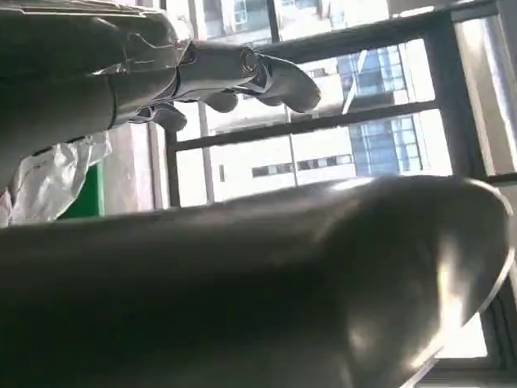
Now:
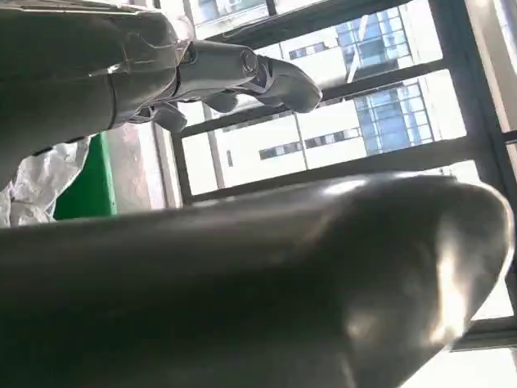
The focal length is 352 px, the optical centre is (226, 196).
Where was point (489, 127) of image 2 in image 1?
[475, 168]
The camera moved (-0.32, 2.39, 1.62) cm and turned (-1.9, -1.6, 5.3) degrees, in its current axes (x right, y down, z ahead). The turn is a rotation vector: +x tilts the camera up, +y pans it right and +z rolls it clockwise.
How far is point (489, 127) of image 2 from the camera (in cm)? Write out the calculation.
In image 1: (475, 168)
Lens distortion: small
With the camera's turn undone = (475, 168) rotated by (1.9, 1.6, -5.3) degrees = (487, 132)
Shift in y = 132 - 127 = 5 px, too small to triangulate
Depth by eye ≈ 171.6 cm
